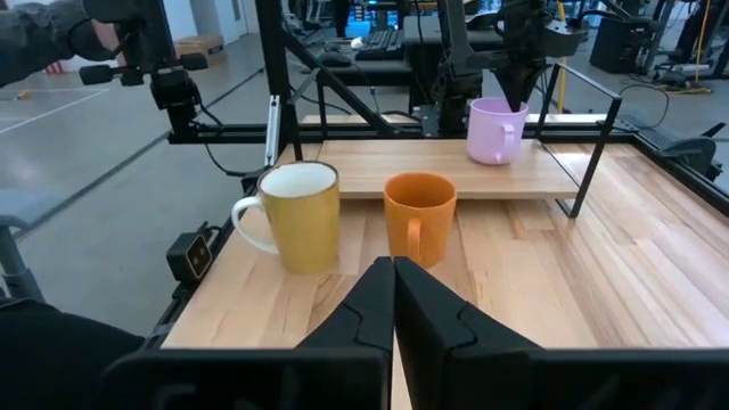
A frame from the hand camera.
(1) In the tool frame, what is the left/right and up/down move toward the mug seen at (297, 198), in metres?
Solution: Move the gripper 0.080 meters to the left and 0.077 meters down.
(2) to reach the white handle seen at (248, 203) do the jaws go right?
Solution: No.
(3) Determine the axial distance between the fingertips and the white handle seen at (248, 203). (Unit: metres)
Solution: About 0.306 meters.
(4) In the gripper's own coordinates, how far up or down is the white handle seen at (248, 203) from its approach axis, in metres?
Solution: Go 0.089 meters down.
